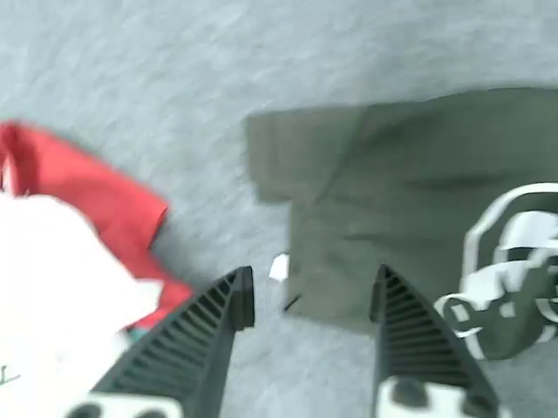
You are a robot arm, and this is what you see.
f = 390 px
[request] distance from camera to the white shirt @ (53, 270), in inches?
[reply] That's 8.6 inches.
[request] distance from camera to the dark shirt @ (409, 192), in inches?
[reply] That's 10.0 inches.
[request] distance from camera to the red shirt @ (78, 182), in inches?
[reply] That's 10.7 inches.
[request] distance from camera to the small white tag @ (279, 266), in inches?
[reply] That's 10.3 inches.
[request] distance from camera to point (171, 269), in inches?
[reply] That's 10.6 inches.
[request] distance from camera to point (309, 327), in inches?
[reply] That's 10.1 inches.
